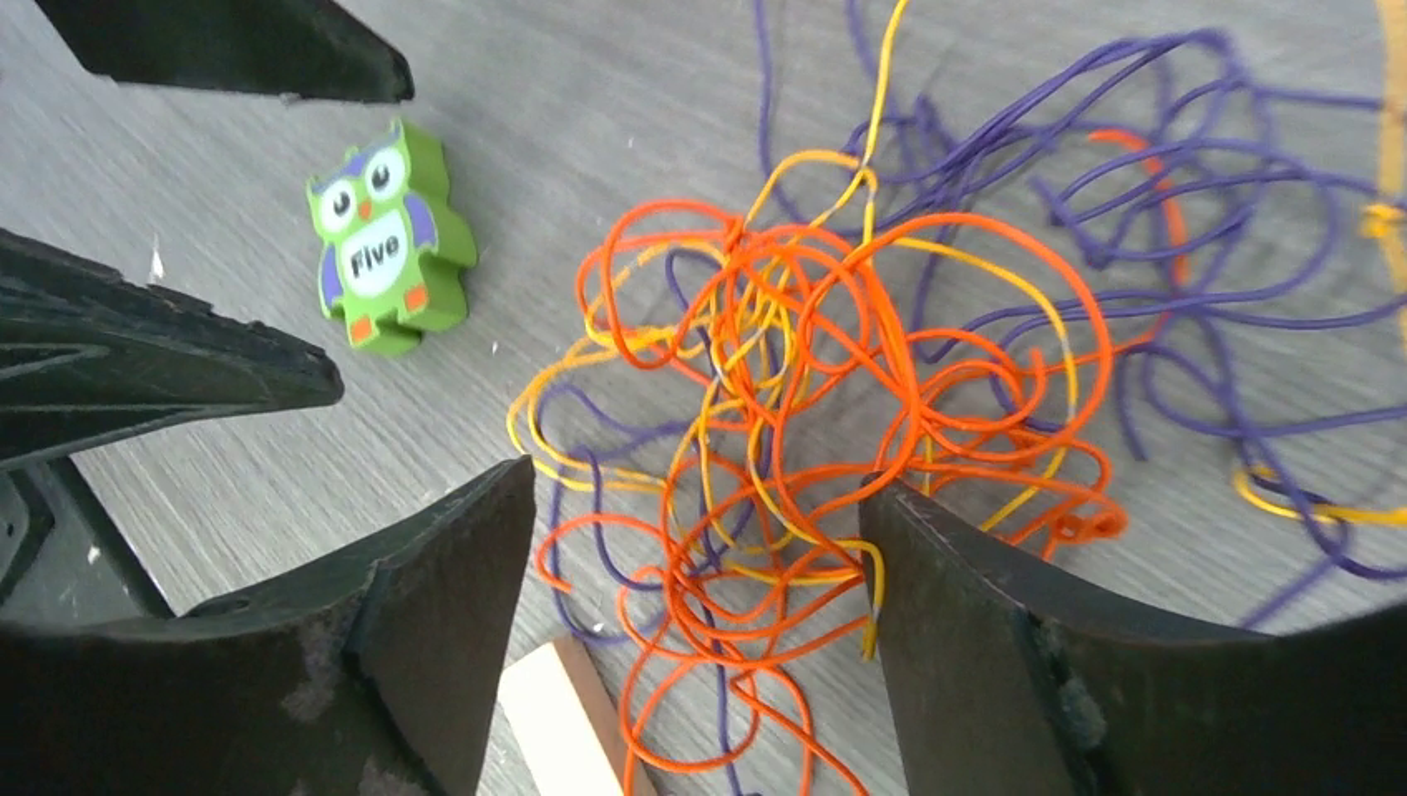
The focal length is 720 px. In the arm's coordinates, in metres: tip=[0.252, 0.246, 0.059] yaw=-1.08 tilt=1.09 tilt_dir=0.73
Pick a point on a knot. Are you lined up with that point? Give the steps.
Knot: at (1374, 214)
Where the gripper would land if it went straight down: (761, 488)
Error right in the picture ≈ 0.133 m
Error up in the picture ≈ 0.055 m
Picture right, in the arm's axes = (cos(yaw), sin(yaw)) = (cos(-1.08), sin(-1.08)) = (0.471, -0.882)
Picture up, in the arm's axes = (-sin(yaw), cos(yaw)) = (0.882, 0.471)
Move = error right × picture right + error up × picture up = 0.133 × (0.471, -0.882) + 0.055 × (0.882, 0.471) = (0.111, -0.091) m
Goal = tip + move = (0.252, 0.246) + (0.111, -0.091) = (0.363, 0.155) m
Distance to move = √(0.111² + (-0.091)²) = 0.144 m
Lined up (within 0.02 m)? 0.144 ≥ 0.02, so no
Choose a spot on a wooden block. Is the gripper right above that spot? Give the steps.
Wooden block: at (559, 708)
Where the gripper would land if it went straight down: (761, 488)
Error right in the picture ≈ -0.056 m
Error up in the picture ≈ -0.060 m
Picture right, in the arm's axes = (cos(yaw), sin(yaw)) = (cos(-1.08), sin(-1.08)) = (0.471, -0.882)
Picture up, in the arm's axes = (-sin(yaw), cos(yaw)) = (0.882, 0.471)
Move = error right × picture right + error up × picture up = -0.056 × (0.471, -0.882) + (-0.060) × (0.882, 0.471) = (-0.079, 0.021) m
Goal = tip + move = (0.252, 0.246) + (-0.079, 0.021) = (0.173, 0.267) m
Distance to move = √((-0.079)² + 0.021²) = 0.082 m
Lined up (within 0.02 m)? 0.082 ≥ 0.02, so no
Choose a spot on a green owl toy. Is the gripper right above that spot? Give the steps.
Green owl toy: at (397, 241)
Where the gripper would land if it went straight down: (761, 488)
Error right in the picture ≈ -0.118 m
Error up in the picture ≈ 0.080 m
Picture right, in the arm's axes = (cos(yaw), sin(yaw)) = (cos(-1.08), sin(-1.08)) = (0.471, -0.882)
Picture up, in the arm's axes = (-sin(yaw), cos(yaw)) = (0.882, 0.471)
Move = error right × picture right + error up × picture up = -0.118 × (0.471, -0.882) + 0.080 × (0.882, 0.471) = (0.015, 0.142) m
Goal = tip + move = (0.252, 0.246) + (0.015, 0.142) = (0.267, 0.388) m
Distance to move = √(0.015² + 0.142²) = 0.143 m
Lined up (within 0.02 m)? 0.143 ≥ 0.02, so no
